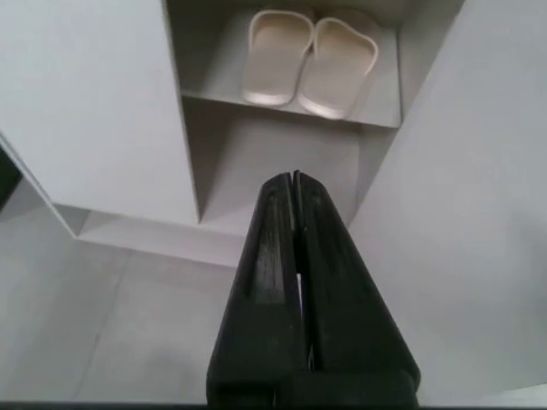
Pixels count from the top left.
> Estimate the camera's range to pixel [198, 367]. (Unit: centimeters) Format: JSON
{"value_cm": 75.2}
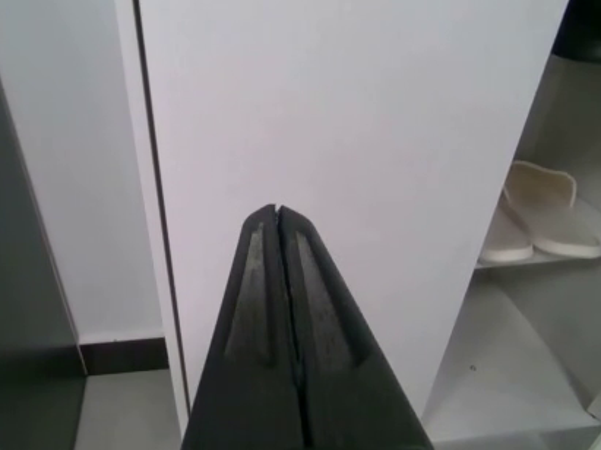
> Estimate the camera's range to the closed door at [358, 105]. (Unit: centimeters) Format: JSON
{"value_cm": 29.2}
